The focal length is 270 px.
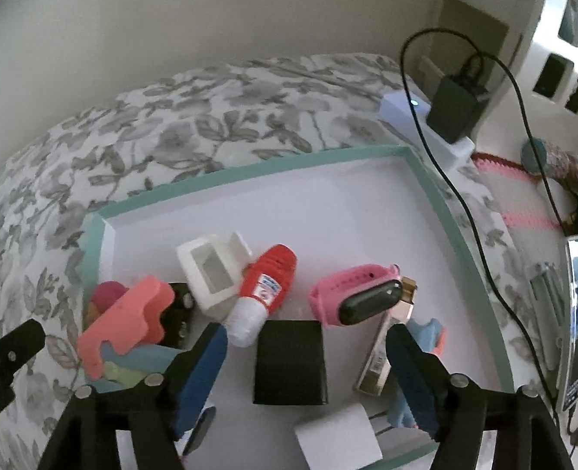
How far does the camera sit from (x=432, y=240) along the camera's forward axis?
0.644 feet

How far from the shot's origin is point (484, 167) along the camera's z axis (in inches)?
10.00

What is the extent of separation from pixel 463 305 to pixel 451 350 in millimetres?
36

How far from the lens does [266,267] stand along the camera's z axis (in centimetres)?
15.7

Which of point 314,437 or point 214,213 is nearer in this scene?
point 314,437

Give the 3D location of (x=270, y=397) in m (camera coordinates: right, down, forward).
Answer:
(-0.011, 0.085, 0.122)

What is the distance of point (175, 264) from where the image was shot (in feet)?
0.639

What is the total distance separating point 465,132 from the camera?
208 mm

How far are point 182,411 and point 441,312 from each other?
179 millimetres

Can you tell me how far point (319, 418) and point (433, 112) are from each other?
276 mm

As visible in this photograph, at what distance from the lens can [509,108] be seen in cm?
20.5

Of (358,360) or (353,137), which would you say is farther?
(353,137)

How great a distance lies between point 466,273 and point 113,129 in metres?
0.449

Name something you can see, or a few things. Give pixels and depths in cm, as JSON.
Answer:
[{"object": "white charger cube", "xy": [338, 442], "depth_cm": 11.0}, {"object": "white frame block", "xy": [213, 272], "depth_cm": 16.4}, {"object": "white power strip", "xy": [429, 127], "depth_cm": 23.3}, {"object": "black box", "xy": [291, 363], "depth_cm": 13.2}, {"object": "gold tube", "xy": [379, 359], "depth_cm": 13.7}, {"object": "pink smartwatch", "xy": [358, 296], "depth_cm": 12.8}]

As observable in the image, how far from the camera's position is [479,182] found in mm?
233

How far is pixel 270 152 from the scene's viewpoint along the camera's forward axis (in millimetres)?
253

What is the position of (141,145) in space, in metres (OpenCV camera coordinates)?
(-0.172, -0.106, 0.265)
